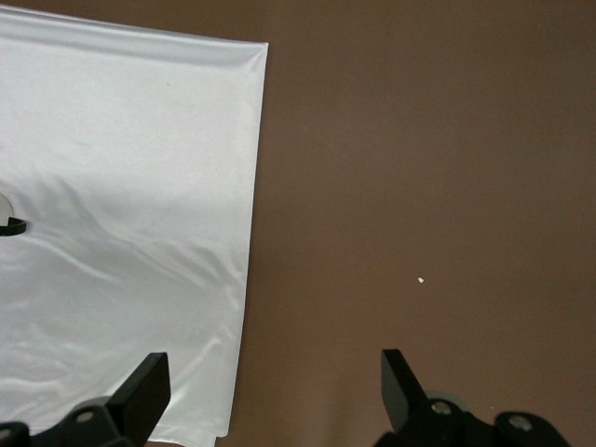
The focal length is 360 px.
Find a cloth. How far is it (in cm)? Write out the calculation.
Pixel: (128, 125)
Endpoints: (25, 220), (249, 240)
Size in pixels = √((249 − 25)² + (240 − 220)²) = 225 px
Physical size ≈ 36.7 cm
Distance = focal length × physical size ÷ size in pixels = 360 × 36.7 ÷ 225 = 58.7 cm
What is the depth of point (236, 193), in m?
0.596
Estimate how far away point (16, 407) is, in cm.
63.3
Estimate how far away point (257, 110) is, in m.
0.578
